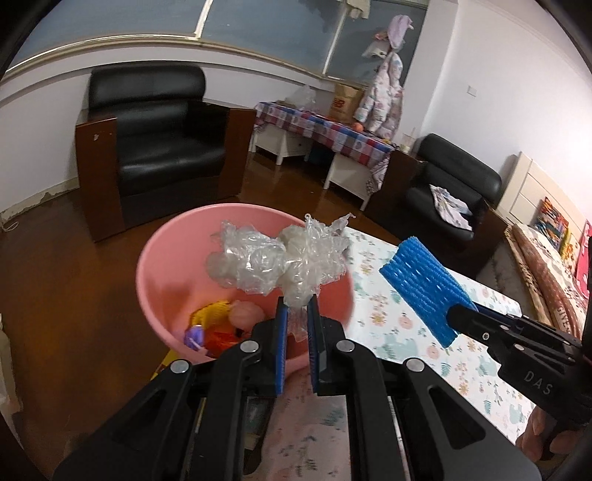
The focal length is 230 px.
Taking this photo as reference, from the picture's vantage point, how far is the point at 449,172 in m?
1.474

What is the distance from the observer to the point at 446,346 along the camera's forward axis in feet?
0.452

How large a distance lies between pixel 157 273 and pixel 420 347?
1.046ft

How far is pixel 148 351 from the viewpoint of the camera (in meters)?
0.526

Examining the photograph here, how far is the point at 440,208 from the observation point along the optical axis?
1212 mm

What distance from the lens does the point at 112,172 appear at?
2.104 ft

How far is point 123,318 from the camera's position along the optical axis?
22.34 inches

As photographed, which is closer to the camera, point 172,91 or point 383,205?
point 172,91

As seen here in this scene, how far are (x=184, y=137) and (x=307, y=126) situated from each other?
0.984 metres

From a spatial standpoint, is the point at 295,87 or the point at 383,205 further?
the point at 295,87

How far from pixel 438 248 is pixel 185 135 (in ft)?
5.515

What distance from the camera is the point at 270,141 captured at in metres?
1.951

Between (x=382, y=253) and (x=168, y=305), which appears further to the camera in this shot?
(x=382, y=253)

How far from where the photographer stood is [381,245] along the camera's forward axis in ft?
1.215

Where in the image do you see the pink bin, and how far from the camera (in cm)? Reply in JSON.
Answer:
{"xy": [155, 281], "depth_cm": 20.0}

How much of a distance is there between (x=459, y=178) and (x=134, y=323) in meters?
2.172

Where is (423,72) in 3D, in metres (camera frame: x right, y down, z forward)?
(1.111, -1.504, 1.341)

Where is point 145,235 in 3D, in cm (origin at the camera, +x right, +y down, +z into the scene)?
(-69.0, -3.6, 87.6)
